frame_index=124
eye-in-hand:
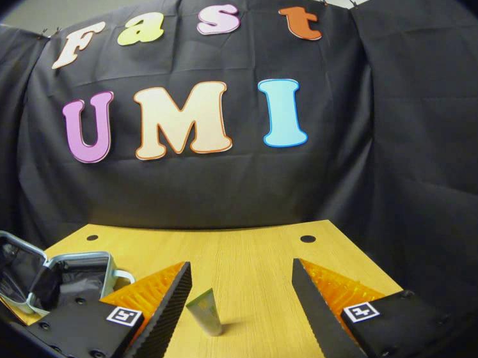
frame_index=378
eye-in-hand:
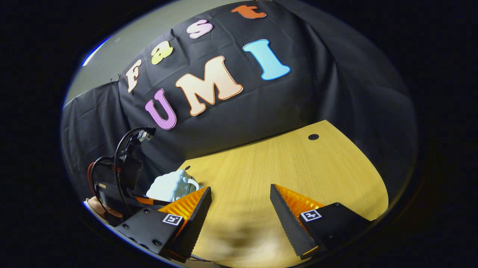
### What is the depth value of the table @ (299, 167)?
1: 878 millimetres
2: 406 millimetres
2

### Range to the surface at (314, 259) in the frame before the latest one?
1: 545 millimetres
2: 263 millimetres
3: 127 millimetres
1

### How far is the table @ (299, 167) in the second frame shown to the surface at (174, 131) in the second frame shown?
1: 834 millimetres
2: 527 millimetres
1

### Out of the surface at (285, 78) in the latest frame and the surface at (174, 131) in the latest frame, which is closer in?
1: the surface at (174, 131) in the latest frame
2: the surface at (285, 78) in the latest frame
2

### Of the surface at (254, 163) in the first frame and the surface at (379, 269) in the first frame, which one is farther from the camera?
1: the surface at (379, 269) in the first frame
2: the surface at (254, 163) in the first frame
2

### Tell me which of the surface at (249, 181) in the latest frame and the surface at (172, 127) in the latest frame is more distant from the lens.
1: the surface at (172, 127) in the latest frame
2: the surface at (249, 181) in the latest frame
1

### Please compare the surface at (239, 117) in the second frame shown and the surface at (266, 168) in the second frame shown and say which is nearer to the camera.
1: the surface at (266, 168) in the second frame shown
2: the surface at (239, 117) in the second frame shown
1

